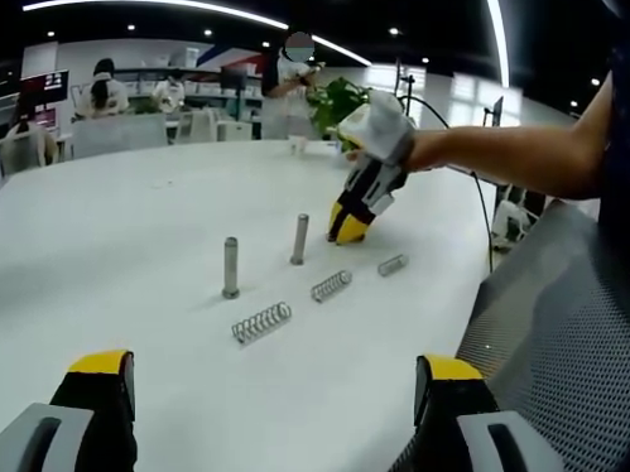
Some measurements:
Question: Under 90 mm from the camera, the springs at <263, 322>? Reply YES or NO.
Answer: NO.

Question: Which one is deeper in the image, the standing pins at <230, 268> or the point at <366, 116>?
Answer: The point at <366, 116> is farther.

Question: camera distance: the point at <124, 362> less than the point at <359, 172>? Reply YES or NO.
Answer: YES.

Question: Less than 640 mm from the camera: is that where the point at <101, 225> is? Reply YES or NO.
Answer: YES.

Question: Using depth, how far is the standing pins at <230, 268> from the point at <124, 362>?
Answer: Straight line: 149 mm.

Question: Under 4000 mm from the camera, the point at <184, 138>? Reply YES or NO.
Answer: YES.

Question: Does the point at <500, 159> lie farther from the camera than the point at <230, 277>? Reply YES or NO.
Answer: YES.

Question: Please estimate how far the point at <184, 138> lies from the springs at <263, 322>.
Answer: They're about 2868 mm apart.

